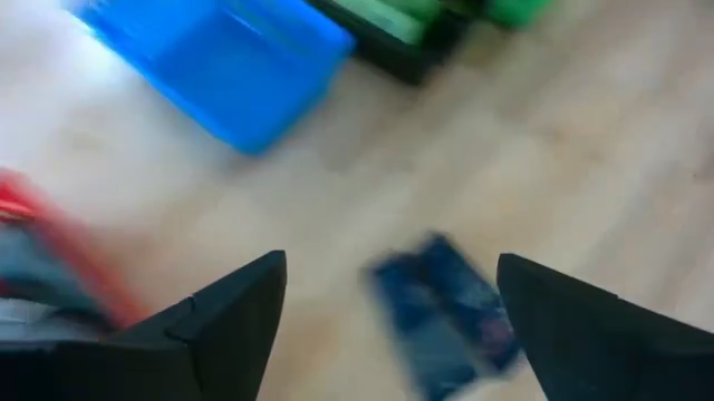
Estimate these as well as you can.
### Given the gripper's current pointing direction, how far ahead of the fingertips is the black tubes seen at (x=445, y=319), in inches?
4.1 in

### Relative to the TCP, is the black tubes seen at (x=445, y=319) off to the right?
yes

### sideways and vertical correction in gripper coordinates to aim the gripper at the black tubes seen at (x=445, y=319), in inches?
1.8 in to the right, then 3.9 in down

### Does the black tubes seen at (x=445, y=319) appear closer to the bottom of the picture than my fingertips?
yes

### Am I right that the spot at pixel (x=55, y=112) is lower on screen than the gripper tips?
no

